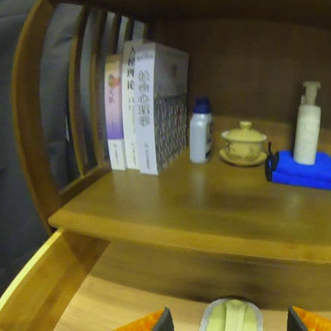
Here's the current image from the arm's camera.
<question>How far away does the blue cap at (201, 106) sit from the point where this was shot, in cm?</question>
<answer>39.2</answer>
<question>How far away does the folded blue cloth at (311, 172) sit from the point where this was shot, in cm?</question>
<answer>32.9</answer>
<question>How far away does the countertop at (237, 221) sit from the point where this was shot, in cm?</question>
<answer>25.4</answer>
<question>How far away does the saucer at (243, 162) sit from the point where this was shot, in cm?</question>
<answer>40.3</answer>
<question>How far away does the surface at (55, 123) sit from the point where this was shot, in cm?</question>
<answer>81.2</answer>
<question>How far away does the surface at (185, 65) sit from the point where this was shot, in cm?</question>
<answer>44.6</answer>
